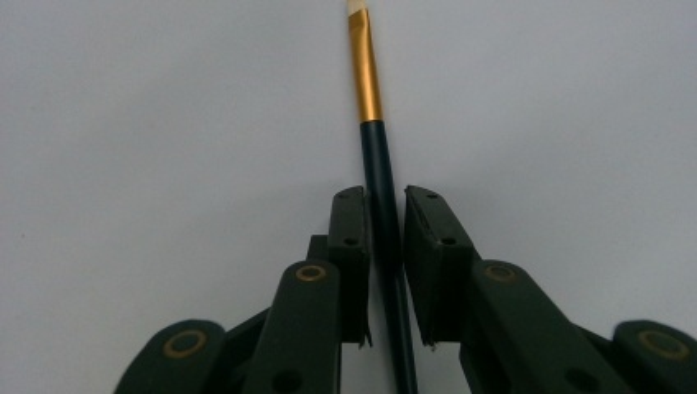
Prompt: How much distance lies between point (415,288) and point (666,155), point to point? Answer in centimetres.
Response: 9.4 cm

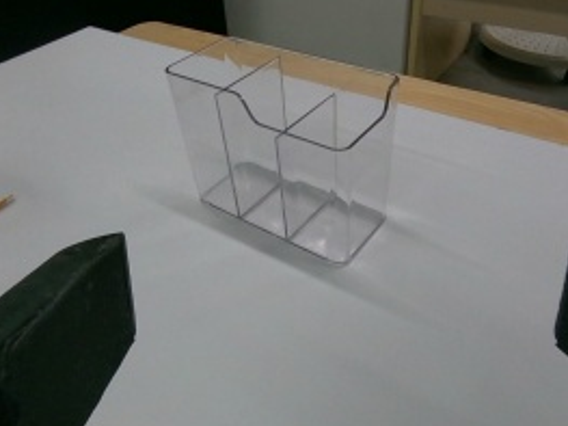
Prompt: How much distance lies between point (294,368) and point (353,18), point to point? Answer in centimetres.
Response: 147.3 cm

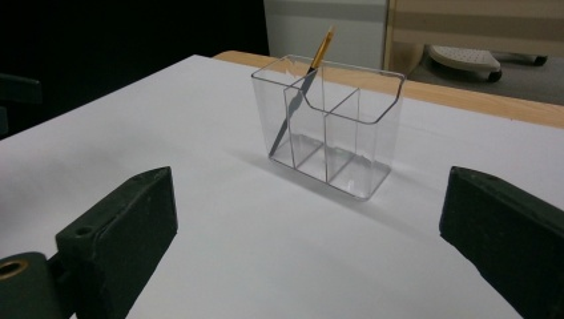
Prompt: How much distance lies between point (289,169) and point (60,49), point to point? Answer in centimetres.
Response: 119.1 cm

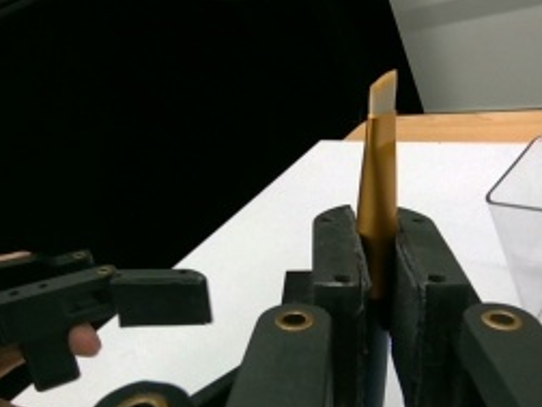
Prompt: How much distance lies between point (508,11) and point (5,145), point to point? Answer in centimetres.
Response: 138.4 cm

